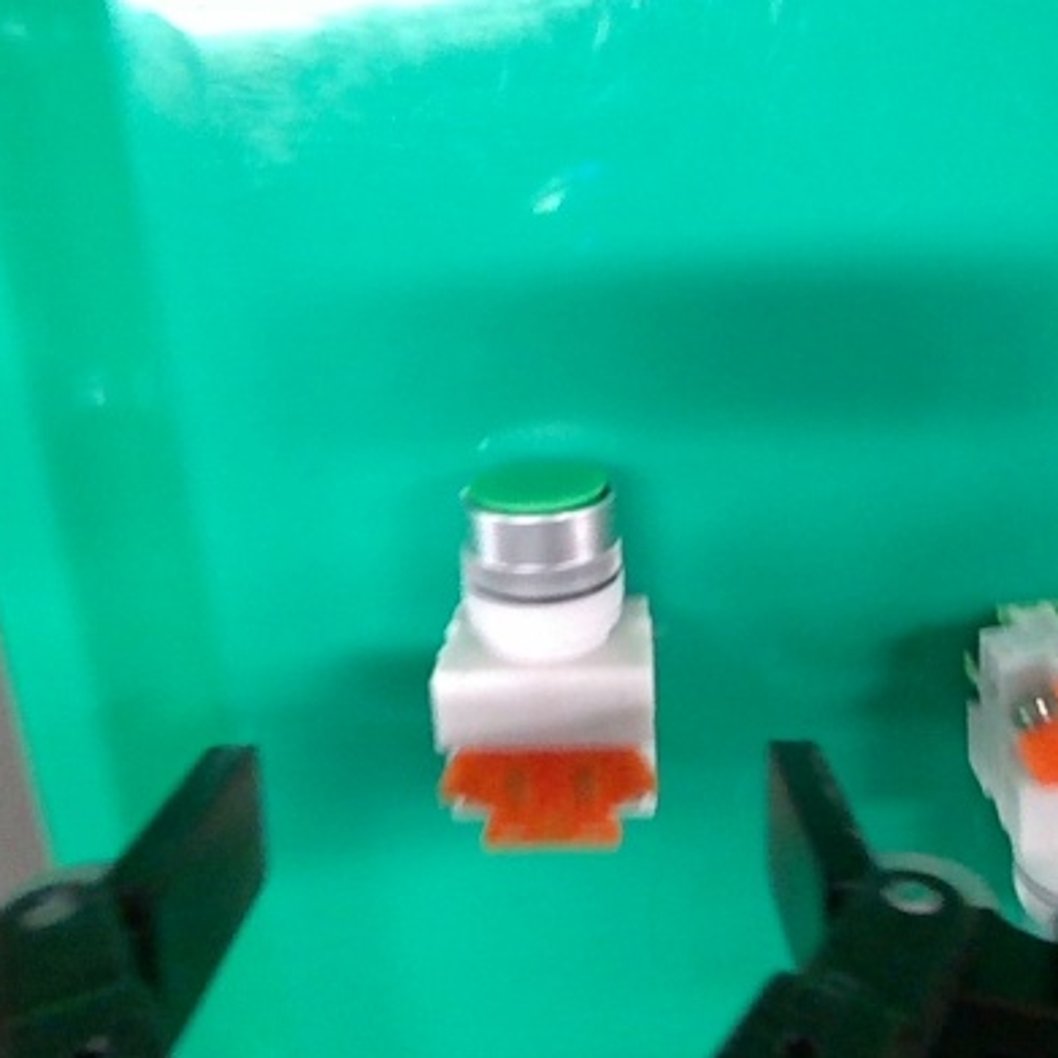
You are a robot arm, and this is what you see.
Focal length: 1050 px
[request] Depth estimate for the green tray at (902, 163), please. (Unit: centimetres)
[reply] 17.4 centimetres
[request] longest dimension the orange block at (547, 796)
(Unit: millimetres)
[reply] 34 millimetres
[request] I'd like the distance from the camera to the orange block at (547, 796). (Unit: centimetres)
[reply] 17.3 centimetres
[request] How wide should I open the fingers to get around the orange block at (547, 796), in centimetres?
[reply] 1.6 centimetres
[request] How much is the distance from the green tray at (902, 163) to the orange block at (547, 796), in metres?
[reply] 0.120 metres
